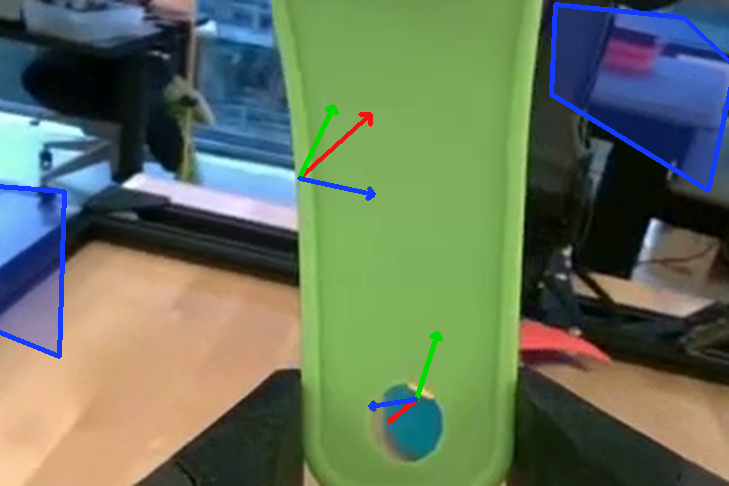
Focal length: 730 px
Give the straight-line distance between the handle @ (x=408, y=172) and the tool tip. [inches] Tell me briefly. Estimated at 1.4 in.
